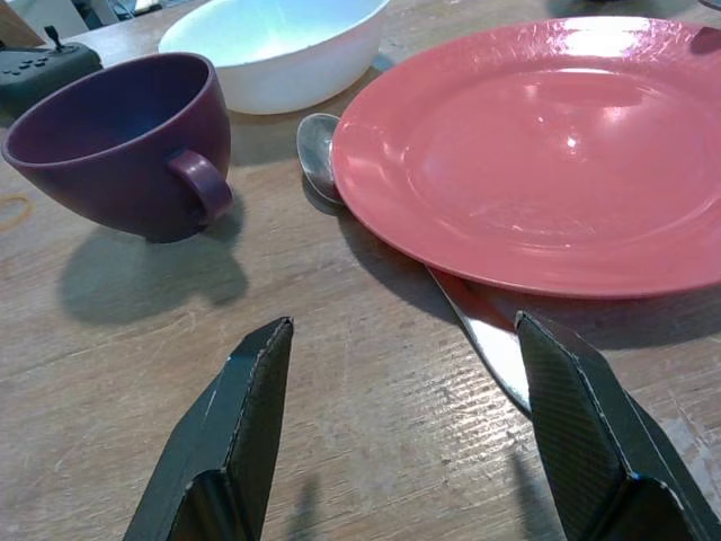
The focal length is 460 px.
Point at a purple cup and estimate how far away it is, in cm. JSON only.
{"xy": [123, 147], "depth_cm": 17.6}
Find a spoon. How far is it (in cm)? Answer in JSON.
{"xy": [320, 153], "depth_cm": 23.9}
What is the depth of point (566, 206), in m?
0.19
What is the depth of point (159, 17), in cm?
54.4
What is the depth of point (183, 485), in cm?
6.3
